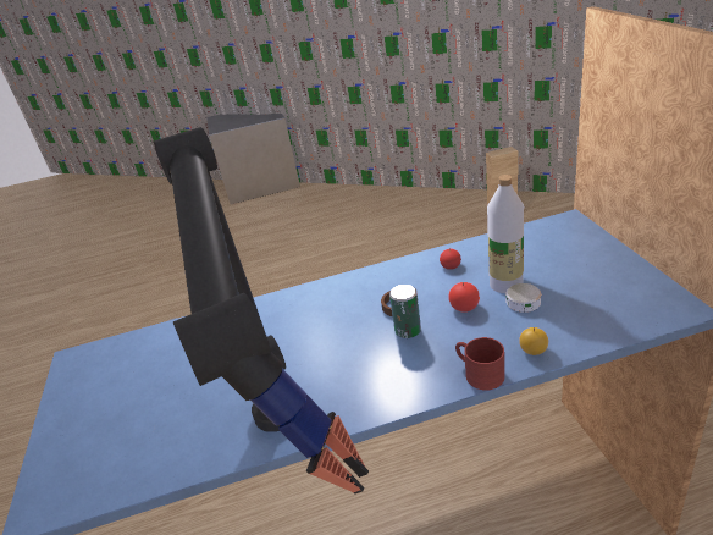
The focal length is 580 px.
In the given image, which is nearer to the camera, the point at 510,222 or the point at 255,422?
the point at 255,422

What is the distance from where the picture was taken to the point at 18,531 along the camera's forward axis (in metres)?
1.117

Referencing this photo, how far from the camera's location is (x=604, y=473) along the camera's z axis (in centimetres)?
199.4

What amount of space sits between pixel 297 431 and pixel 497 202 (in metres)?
0.898

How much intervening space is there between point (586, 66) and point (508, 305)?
696mm

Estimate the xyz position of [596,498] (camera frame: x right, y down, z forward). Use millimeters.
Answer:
(805, 777, 1921)

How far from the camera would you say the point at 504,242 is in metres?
1.414

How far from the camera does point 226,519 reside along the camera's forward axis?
81.79 inches

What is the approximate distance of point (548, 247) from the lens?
1646mm

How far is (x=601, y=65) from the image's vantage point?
149.4cm

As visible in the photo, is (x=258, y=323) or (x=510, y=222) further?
(x=510, y=222)

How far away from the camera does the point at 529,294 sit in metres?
1.423

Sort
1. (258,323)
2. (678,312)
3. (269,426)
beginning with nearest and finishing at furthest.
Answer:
(258,323) → (269,426) → (678,312)

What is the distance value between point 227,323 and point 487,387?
76.7 centimetres

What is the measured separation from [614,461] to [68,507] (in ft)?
5.581

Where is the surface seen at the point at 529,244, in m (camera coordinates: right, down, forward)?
(0.503, -0.066, 1.671)

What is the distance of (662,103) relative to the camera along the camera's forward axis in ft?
4.318

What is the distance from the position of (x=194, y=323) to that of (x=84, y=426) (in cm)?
89.6

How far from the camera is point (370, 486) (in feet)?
6.881

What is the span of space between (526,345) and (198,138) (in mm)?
807

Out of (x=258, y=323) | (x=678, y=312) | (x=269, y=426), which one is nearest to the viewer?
(x=258, y=323)

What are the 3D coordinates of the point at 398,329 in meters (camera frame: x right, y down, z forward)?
(0.102, 0.150, 1.399)

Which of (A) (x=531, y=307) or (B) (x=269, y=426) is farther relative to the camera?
(A) (x=531, y=307)
